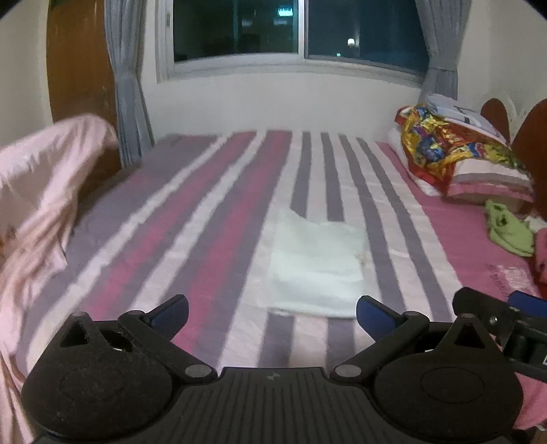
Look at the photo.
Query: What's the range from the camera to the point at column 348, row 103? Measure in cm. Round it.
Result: 129 centimetres
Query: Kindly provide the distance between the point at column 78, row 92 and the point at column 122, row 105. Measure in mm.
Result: 631 millimetres
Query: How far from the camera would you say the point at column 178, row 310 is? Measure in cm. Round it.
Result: 12 centimetres
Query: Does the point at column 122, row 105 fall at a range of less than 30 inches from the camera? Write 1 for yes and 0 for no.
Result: 0
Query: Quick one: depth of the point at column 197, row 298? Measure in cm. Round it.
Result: 46 centimetres
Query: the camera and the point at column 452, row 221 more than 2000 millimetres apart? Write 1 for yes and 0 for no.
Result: 0
